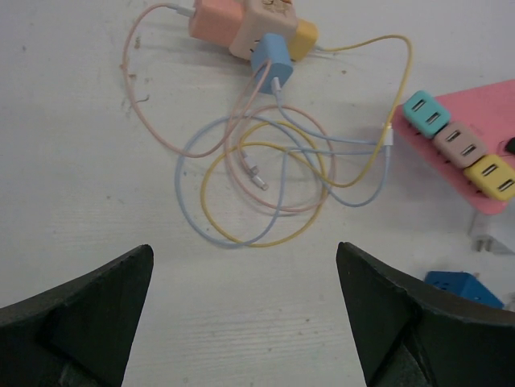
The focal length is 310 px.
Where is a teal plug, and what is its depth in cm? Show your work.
Location: (422, 110)
Opposite edges: (409, 98), (441, 128)
Size in the image = √((441 − 409)² + (128 − 98)²) = 44 px
Real size ≈ 4.1 cm
Depth = focal length × real size ÷ size in the image = 310 × 4.1 ÷ 44 = 28.9 cm
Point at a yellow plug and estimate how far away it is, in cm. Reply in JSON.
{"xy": [304, 39], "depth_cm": 35.7}
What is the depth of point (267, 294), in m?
0.330
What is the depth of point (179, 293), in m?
0.307
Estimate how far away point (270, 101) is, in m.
0.374
